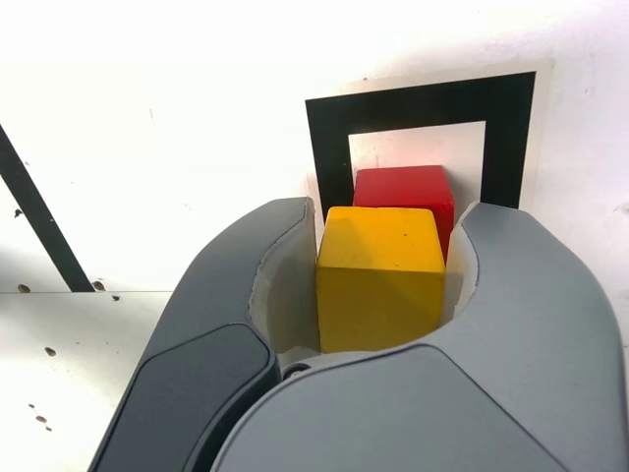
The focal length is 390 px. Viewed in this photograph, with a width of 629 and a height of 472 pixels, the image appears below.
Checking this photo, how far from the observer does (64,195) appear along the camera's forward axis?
0.227 m

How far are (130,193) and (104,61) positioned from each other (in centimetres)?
7.0

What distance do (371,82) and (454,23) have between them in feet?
0.127

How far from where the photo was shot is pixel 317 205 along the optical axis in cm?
20.3

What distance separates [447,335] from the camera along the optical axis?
64 mm

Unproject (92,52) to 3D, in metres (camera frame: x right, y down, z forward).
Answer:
(-0.104, -0.087, 0.181)

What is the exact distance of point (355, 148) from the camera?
0.184 m

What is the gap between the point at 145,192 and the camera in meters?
0.217

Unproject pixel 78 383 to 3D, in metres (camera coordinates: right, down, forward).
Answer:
(-0.204, 0.129, 0.331)

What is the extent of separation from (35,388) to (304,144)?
34.8cm

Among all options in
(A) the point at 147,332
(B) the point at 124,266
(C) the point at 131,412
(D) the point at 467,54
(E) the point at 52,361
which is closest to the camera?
(C) the point at 131,412

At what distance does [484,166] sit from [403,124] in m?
0.043

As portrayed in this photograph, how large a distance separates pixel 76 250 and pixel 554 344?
0.269 metres

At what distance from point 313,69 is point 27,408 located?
0.417 m

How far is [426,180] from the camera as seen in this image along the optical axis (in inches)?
6.63

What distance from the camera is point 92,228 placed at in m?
0.237

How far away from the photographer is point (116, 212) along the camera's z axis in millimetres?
228

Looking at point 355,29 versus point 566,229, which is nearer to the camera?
point 355,29

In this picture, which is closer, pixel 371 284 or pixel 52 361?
pixel 371 284

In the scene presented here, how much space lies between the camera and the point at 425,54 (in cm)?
15.9

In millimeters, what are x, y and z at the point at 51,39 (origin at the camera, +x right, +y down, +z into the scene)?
(-124, -94, 181)

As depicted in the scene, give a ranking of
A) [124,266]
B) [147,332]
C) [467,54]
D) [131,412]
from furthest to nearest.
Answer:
[147,332] → [124,266] → [467,54] → [131,412]
